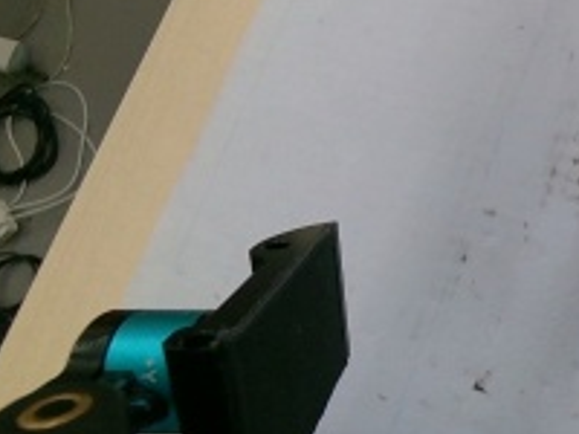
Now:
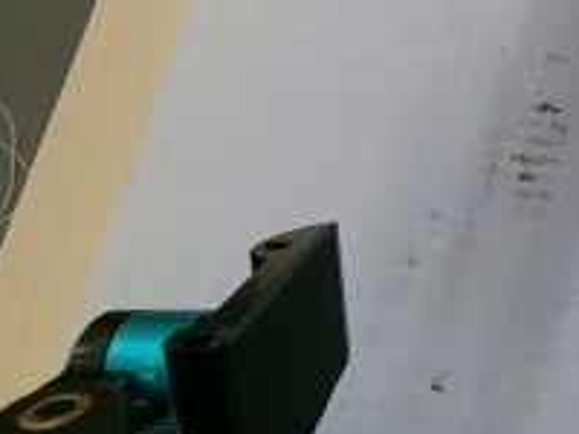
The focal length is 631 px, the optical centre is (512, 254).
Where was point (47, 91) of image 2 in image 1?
[120, 78]
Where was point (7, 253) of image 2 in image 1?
[71, 220]
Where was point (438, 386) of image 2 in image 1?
[480, 386]
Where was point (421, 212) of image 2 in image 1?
[477, 209]
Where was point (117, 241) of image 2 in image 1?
[176, 216]
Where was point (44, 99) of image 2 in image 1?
[117, 86]
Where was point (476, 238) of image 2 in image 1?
[530, 239]
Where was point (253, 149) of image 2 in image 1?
[315, 135]
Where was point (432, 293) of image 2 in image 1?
[482, 291]
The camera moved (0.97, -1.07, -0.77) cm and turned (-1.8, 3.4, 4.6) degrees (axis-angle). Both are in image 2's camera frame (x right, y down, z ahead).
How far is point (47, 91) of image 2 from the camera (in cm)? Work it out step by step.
In image 1: (120, 78)
Lens distortion: too large to triangulate
Depth by eye ≈ 121.1 cm
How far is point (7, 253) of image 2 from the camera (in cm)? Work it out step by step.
In image 1: (71, 220)
Lens distortion: too large to triangulate
Depth by eye ≈ 43.8 cm
